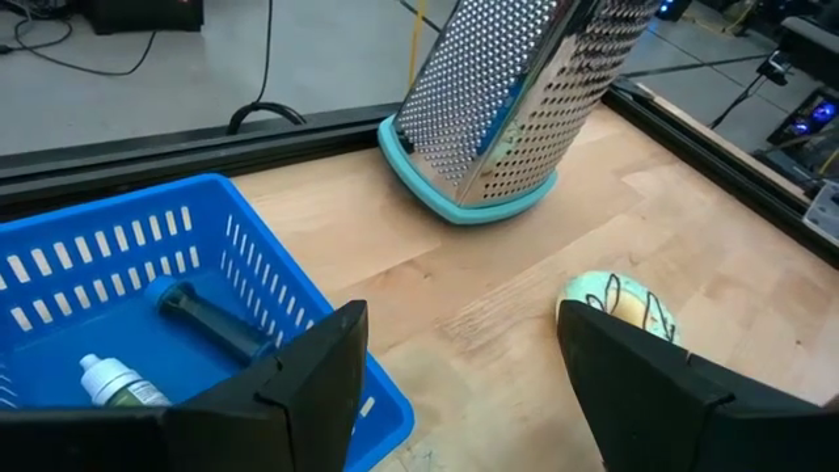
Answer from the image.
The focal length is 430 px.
Query: So in this frame, is the gripper off to the left or the right of the grater @ (505, 97)?
Result: Left.
Query: Which direction must the blue basket @ (131, 249) be moved, horizontally, to be centred in the photograph?
Result: Right.
Query: Relative to the photo, should the blue basket @ (131, 249) be pushed down or up so it arrives at the grater @ (505, 97)?
Result: Up.
